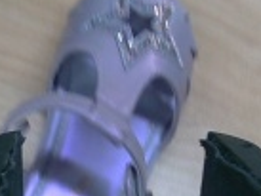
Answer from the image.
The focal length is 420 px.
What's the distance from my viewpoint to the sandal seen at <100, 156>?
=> ~190 mm
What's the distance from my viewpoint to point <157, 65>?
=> ~185 mm
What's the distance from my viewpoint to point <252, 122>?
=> ~237 mm
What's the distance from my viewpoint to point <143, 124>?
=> ~202 mm
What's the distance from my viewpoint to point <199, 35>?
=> ~253 mm
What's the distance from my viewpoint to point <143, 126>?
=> ~202 mm
